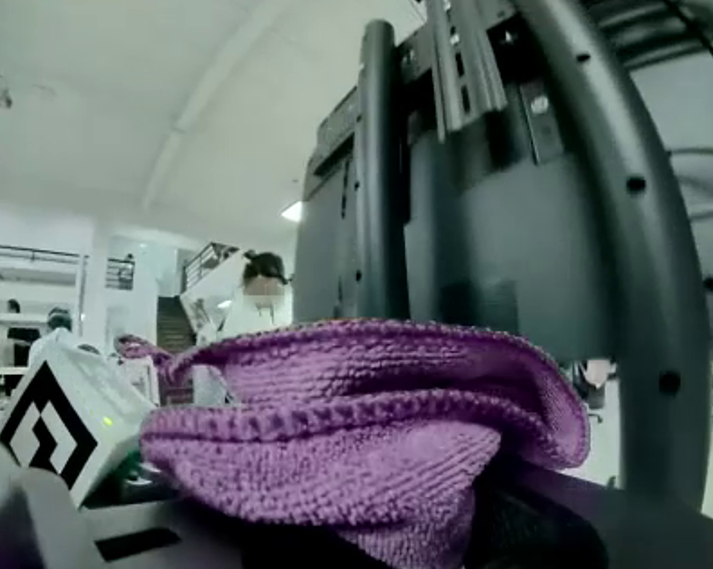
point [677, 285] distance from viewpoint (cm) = 6.5
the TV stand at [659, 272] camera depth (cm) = 7.2
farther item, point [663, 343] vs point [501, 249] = point [501, 249]
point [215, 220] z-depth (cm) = 342.3
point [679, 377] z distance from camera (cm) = 5.8
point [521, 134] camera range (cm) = 22.2
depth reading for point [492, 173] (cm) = 24.5
